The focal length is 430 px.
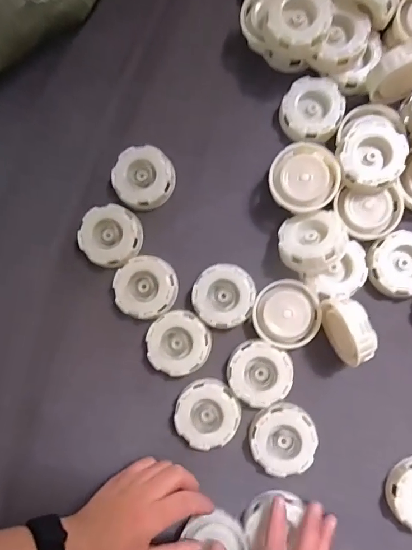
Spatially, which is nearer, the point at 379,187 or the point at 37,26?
the point at 379,187

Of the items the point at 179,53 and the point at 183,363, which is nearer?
the point at 183,363

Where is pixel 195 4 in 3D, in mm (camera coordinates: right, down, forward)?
(-12, -304, 478)

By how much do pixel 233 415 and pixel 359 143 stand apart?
289 mm

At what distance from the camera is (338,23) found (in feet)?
1.380

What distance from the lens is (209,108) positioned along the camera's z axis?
46.3cm

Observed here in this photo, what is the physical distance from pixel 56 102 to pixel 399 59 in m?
0.349

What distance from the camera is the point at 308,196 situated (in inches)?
16.02

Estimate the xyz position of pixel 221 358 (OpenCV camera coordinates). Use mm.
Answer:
(16, 86, 438)

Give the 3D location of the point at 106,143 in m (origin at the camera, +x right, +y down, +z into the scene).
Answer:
(-0.107, -0.141, 0.457)

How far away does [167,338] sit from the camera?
1.408 feet

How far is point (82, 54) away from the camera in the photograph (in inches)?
18.82

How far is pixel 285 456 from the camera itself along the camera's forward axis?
0.406 metres

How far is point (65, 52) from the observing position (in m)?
0.478

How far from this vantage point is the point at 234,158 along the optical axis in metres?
0.457

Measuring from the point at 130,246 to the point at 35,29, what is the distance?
255 mm

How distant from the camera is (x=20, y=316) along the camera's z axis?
46.3 centimetres

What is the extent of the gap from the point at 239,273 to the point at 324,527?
25.1cm

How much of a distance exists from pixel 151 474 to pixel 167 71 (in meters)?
0.414

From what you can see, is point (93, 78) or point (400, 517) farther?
point (93, 78)

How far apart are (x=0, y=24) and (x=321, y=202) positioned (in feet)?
1.212
